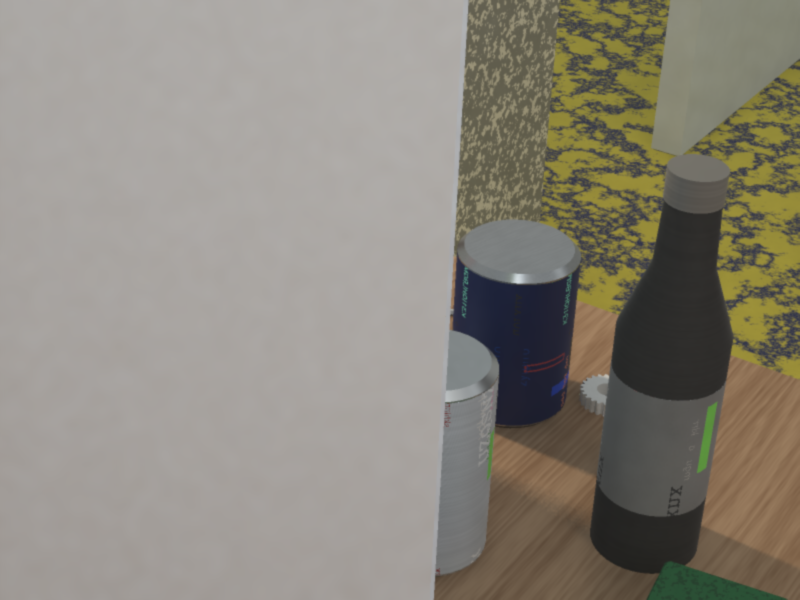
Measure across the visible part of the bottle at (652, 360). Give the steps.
Actual size ≈ 5.8 cm
Edges: (612, 354), (726, 373)
Size in pixels = √((726 − 612)² + (373 − 354)²) = 116 px
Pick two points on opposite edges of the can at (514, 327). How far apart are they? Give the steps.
Actual size ≈ 12.7 cm
Edges: (508, 427), (521, 220)
Size in pixels = √((521 − 508)² + (427 − 220)²) = 207 px
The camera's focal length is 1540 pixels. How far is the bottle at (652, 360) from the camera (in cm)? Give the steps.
Depth = focal length × actual size ÷ size in pixels = 1540 × 5.8 ÷ 116 = 77.0 cm
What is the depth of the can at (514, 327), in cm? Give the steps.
Depth = focal length × actual size ÷ size in pixels = 1540 × 12.7 ÷ 207 = 94.5 cm
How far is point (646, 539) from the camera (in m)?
0.826
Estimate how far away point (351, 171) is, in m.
0.514
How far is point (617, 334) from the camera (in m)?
0.788
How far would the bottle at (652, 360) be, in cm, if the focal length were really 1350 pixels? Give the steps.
Depth = focal length × actual size ÷ size in pixels = 1350 × 5.8 ÷ 116 = 67.5 cm
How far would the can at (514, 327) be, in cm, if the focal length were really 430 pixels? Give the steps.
Depth = focal length × actual size ÷ size in pixels = 430 × 12.7 ÷ 207 = 26.4 cm
